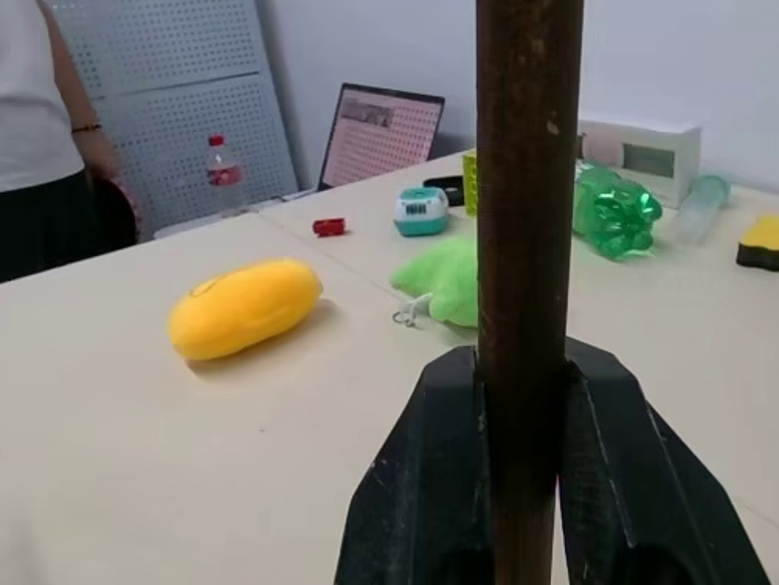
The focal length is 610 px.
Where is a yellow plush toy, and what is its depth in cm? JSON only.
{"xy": [249, 304], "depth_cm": 41.4}
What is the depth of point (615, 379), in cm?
7.9
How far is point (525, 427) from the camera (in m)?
0.08
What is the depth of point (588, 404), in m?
0.07
